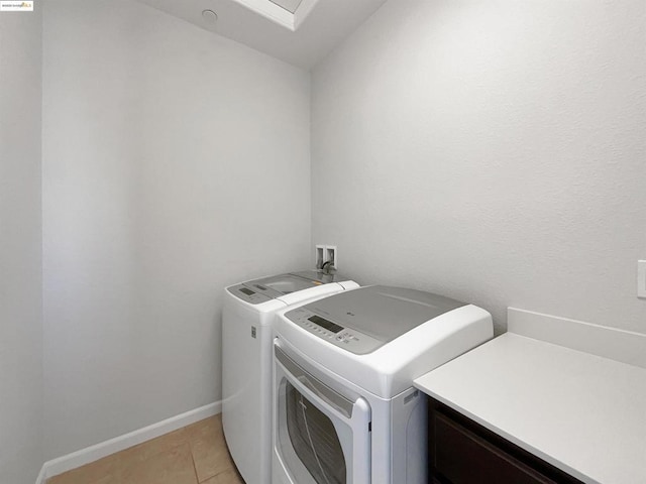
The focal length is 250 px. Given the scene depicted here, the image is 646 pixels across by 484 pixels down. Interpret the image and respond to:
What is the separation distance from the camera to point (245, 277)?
5.90ft

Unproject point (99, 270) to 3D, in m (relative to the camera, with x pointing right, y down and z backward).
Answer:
(-1.19, 0.15, -1.35)

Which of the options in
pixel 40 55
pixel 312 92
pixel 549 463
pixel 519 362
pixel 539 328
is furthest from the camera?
pixel 312 92

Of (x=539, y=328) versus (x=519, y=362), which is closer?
(x=519, y=362)

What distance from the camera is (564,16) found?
32.3 inches

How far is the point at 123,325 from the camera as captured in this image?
1419 millimetres

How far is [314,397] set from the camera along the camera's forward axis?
79cm

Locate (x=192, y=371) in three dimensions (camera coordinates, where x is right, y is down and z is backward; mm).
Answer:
(-838, 832, -1626)

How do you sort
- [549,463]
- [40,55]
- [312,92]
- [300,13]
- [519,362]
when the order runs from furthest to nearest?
1. [312,92]
2. [300,13]
3. [40,55]
4. [519,362]
5. [549,463]

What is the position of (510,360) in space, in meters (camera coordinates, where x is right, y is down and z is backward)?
(0.57, 0.36, -0.77)

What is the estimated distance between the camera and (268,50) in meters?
1.81

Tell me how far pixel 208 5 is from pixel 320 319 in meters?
1.81

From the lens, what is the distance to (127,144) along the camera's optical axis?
140 cm

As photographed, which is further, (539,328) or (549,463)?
(539,328)

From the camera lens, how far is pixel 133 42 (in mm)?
1409

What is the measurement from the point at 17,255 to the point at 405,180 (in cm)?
172

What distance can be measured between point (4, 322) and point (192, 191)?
97 cm

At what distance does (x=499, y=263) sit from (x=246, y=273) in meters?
1.48

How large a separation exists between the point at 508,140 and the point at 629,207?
0.41 meters

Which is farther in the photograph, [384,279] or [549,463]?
[384,279]

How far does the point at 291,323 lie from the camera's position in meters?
0.92

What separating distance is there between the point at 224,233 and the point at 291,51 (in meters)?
1.39

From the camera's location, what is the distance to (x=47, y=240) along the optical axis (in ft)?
4.06
